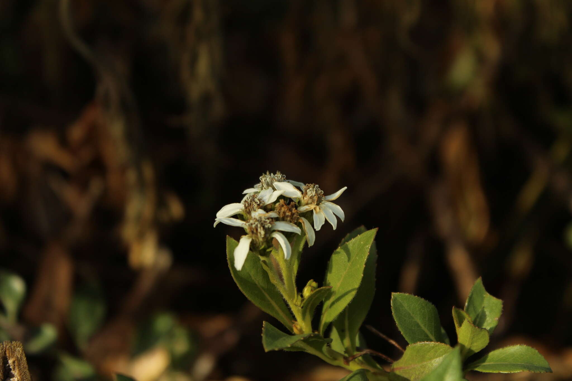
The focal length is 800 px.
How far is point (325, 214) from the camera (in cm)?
21.4
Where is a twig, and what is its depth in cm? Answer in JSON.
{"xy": [365, 353], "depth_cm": 21.0}
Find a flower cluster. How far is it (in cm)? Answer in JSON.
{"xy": [278, 213], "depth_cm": 21.0}
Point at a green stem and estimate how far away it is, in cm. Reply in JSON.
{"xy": [292, 290], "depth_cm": 20.9}
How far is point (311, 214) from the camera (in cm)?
21.6
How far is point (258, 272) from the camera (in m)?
0.210
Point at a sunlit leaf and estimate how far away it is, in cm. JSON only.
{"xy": [345, 276], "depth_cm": 20.7}
